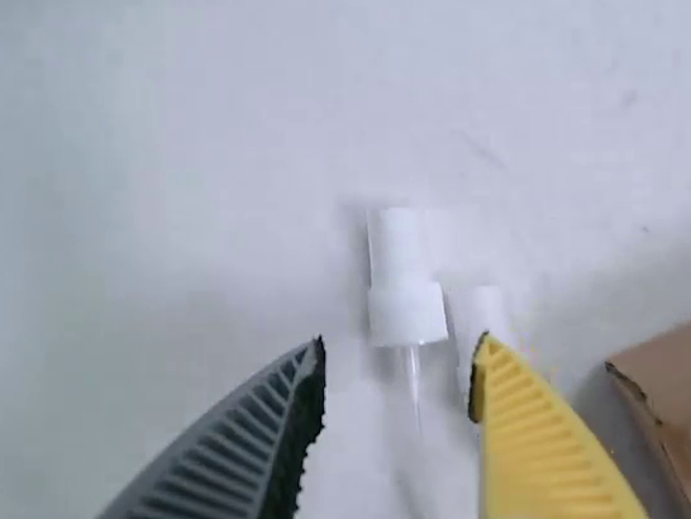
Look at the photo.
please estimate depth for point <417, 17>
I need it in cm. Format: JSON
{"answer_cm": 19.1}
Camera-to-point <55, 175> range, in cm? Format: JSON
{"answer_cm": 21.7}
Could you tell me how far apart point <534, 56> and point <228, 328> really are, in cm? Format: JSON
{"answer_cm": 13.6}
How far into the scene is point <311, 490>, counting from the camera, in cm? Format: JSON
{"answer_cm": 19.1}
